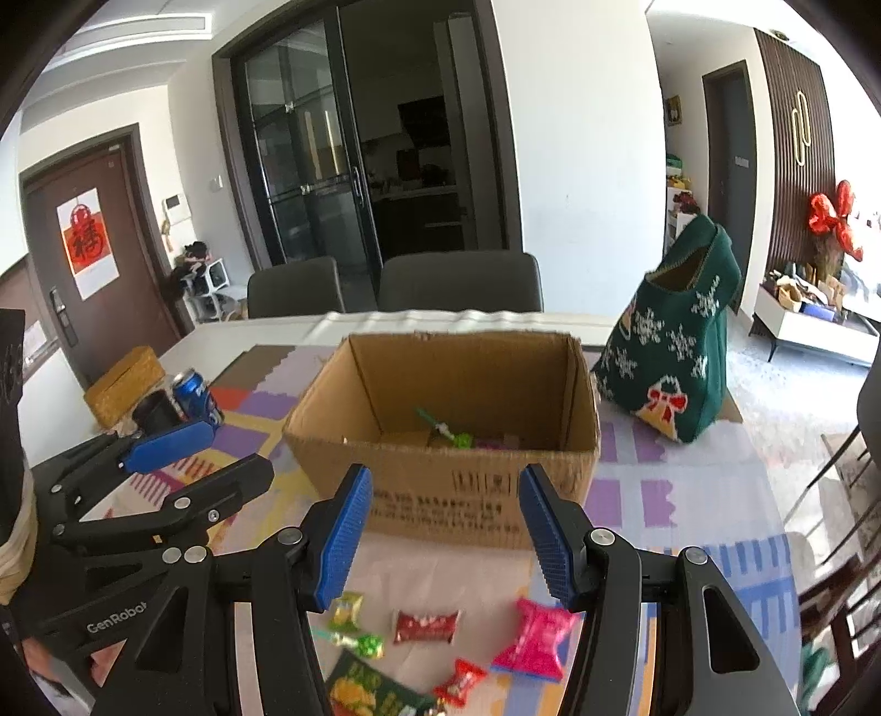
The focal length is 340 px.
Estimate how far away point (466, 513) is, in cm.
25.1
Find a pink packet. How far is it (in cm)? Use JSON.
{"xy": [533, 639], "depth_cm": 19.3}
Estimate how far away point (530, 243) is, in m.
1.283
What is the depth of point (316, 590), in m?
0.061
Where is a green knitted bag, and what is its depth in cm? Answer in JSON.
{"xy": [671, 353], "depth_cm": 31.0}
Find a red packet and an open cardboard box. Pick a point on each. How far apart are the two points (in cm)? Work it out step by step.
Red packet: pixel (427, 625), depth ~ 22.4 cm
Open cardboard box: pixel (440, 474), depth ~ 22.1 cm
Gap in the image plane ~ 13.8 cm
Depth gap = 22.4 - 22.1 = 0.3 cm
Distance = sqrt(gap in the image plane**2 + depth gap**2) = sqrt(13.8**2 + 0.3**2) = 13.8 cm
